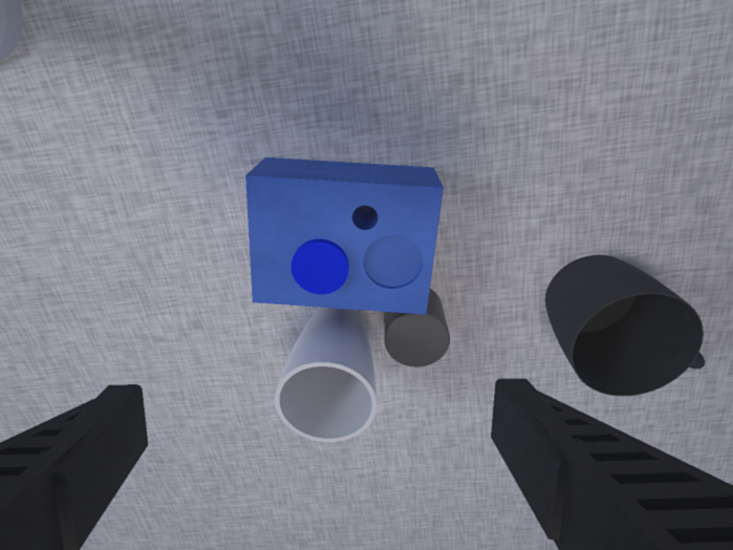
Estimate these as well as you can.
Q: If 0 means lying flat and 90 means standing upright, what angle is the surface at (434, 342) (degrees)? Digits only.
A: 0
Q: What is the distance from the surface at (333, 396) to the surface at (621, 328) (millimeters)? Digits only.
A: 274
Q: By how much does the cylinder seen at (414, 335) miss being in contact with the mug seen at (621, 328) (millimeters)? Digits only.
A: 89
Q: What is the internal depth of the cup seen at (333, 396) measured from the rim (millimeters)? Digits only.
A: 115
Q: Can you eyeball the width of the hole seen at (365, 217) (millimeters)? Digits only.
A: 19
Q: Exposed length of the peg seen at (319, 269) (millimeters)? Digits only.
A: 7
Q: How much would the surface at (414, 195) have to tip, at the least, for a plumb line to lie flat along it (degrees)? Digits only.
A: 90
